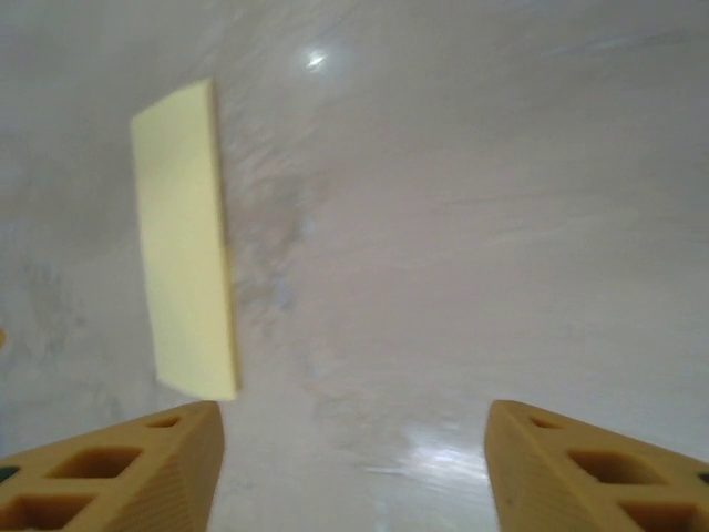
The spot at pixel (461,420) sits 19 cm from the camera.
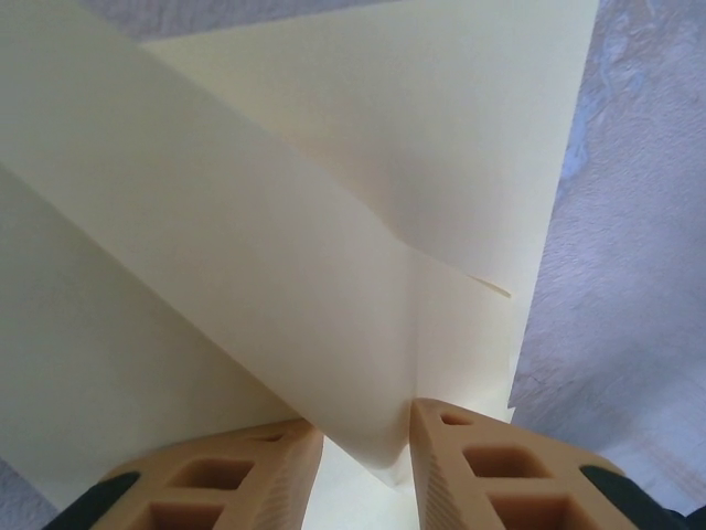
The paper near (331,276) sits 8 cm from the camera.
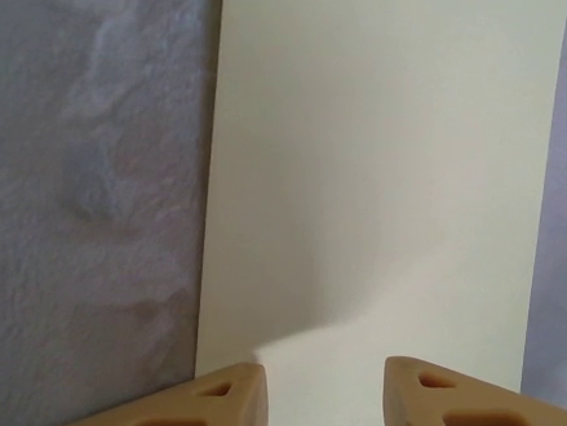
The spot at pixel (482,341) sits 15 cm from the camera.
